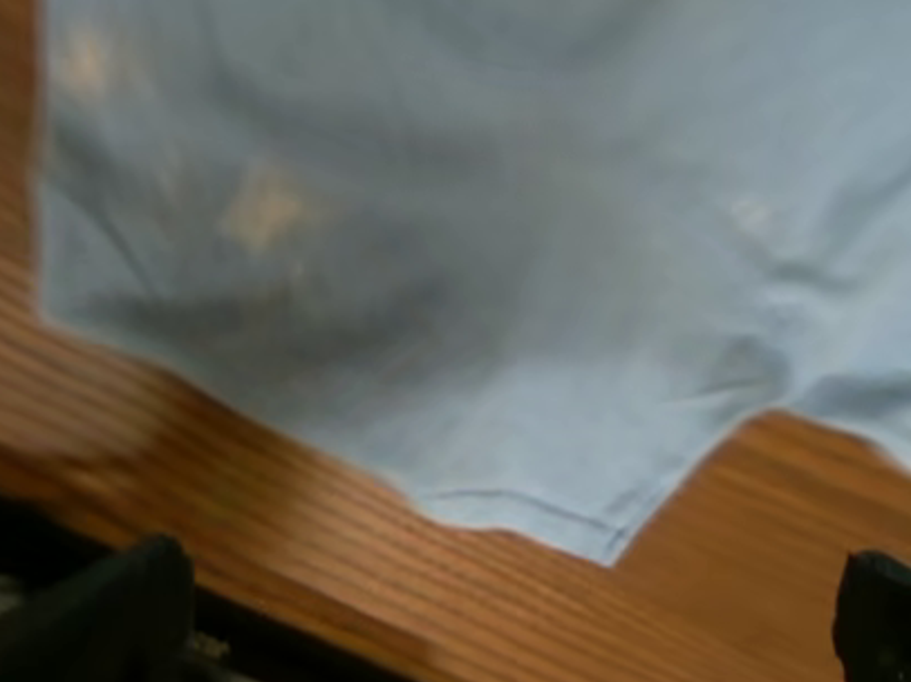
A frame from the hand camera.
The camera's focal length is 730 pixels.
How far must I push the gripper forward so the fingertips line up with the cloth located at x=533, y=191 in cm? Roughly is fine. Format: JSON
Answer:
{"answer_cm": 12}
Can you confirm the jaws are lined up with the cloth located at x=533, y=191 to within 0.73cm? Format: JSON
Answer:
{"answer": false}
